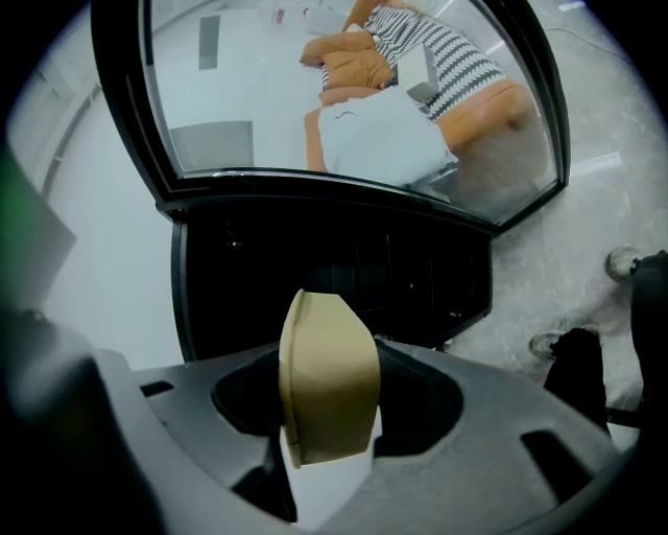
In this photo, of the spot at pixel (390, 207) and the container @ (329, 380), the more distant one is the spot at pixel (390, 207).
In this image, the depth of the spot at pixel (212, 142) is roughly 138 mm.
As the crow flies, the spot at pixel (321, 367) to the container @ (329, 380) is 7 mm.
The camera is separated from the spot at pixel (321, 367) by 66 mm.
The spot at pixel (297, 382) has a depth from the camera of 61 mm.
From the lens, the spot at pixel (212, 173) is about 163 mm away.
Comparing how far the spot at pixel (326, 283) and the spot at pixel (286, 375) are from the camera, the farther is the spot at pixel (326, 283).
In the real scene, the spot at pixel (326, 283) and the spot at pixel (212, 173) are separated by 490 mm, point to point.
